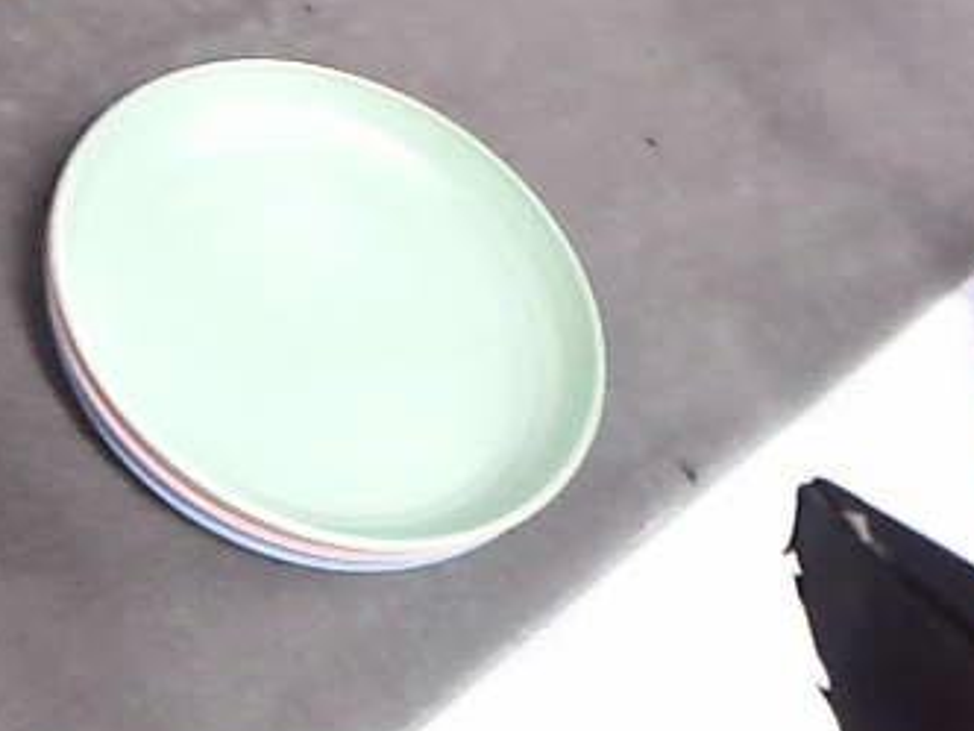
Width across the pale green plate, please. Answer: Around 20.5 cm.
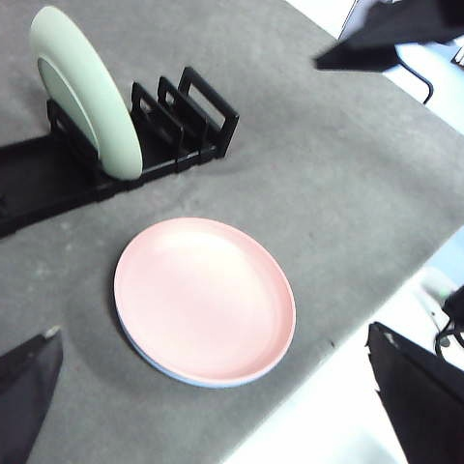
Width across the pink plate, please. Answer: Around 19.9 cm.
